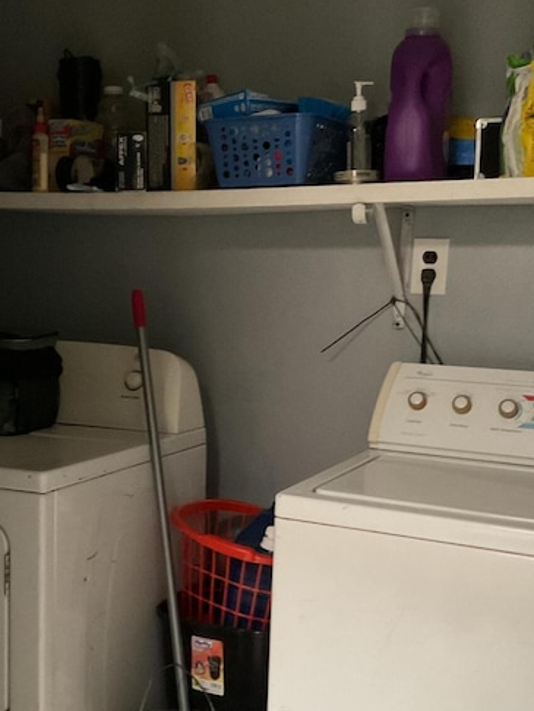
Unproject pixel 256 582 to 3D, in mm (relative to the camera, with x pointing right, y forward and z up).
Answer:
(-20, 2000, -454)

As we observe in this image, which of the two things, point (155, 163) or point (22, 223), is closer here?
point (155, 163)

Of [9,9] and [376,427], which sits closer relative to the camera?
[376,427]

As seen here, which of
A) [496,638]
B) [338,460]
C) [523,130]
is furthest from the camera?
[338,460]

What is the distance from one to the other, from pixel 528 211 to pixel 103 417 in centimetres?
103

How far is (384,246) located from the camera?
7.06 ft

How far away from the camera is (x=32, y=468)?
5.96 feet

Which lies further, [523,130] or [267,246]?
[267,246]

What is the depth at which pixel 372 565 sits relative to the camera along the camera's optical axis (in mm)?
1613

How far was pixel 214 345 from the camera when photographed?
244cm

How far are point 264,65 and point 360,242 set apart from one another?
48 cm

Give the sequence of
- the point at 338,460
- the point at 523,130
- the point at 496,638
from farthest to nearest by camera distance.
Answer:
1. the point at 338,460
2. the point at 523,130
3. the point at 496,638

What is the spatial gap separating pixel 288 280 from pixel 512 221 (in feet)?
1.69

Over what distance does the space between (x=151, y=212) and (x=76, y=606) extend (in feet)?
3.19

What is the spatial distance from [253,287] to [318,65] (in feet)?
1.70

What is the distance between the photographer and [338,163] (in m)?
2.15

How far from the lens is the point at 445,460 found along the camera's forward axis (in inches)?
79.5

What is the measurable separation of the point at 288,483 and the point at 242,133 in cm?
82

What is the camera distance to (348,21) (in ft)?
7.50

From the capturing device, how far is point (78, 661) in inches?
74.6

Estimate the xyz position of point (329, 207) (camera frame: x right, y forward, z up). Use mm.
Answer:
(128, 2117, 305)

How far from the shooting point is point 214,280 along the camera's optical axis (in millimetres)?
2435

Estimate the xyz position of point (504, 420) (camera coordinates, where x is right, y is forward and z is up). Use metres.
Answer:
(0.46, 1.99, -0.13)
